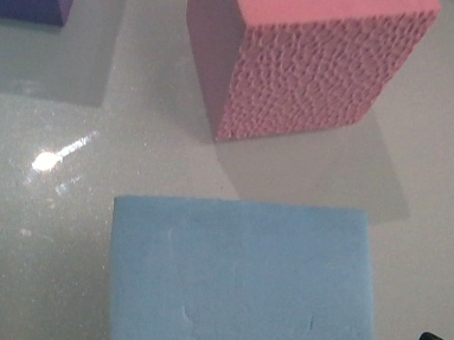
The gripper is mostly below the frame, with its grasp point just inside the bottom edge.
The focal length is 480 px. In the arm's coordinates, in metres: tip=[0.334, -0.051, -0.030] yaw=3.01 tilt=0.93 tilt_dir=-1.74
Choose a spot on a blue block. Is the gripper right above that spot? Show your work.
Blue block: pixel (241, 305)
Where the gripper would land: (208, 338)
Gap right in the picture ≈ 0.005 m
Gap up in the picture ≈ 0.005 m
Picture right, in the arm's axes = (cos(yaw), sin(yaw)) = (cos(3.01), sin(3.01)) = (-0.991, 0.131)
Picture up, in the arm's axes = (-sin(yaw), cos(yaw)) = (-0.131, -0.991)
Move = gap right × picture right + gap up × picture up = 0.005 × (-0.991, 0.131) + 0.005 × (-0.131, -0.991) = (-0.006, -0.004) m
Target = tip + move = (0.334, -0.051) + (-0.006, -0.004) = (0.328, -0.055) m
Length of the move = √((-0.006)² + (-0.004)²) = 0.007 m
Lined up (within 0.02 m)? 0.007 < 0.02, so yes
